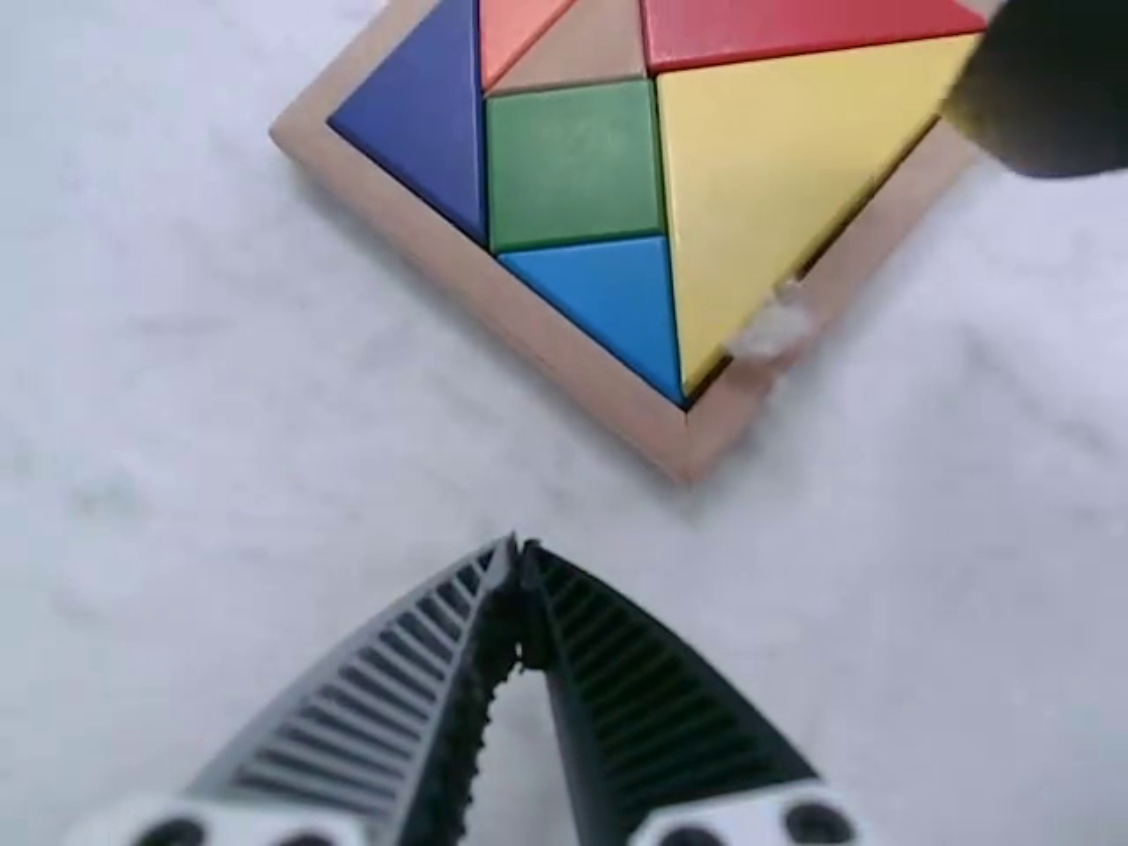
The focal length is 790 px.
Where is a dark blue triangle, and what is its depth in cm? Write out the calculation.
Position in the image: (422, 106)
Edges: (330, 125), (482, 120)
Size in pixels = √((482 − 330)² + (125 − 120)²) = 152 px
True size ≈ 3.4 cm
Depth = focal length × true size / size in pixels = 790 × 3.4 / 152 = 17.7 cm
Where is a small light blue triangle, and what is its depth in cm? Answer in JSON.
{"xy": [607, 291], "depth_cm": 15.6}
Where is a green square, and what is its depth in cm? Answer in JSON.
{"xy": [575, 161], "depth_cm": 16.2}
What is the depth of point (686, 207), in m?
0.157
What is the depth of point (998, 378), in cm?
14.7
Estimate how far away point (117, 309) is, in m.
0.190
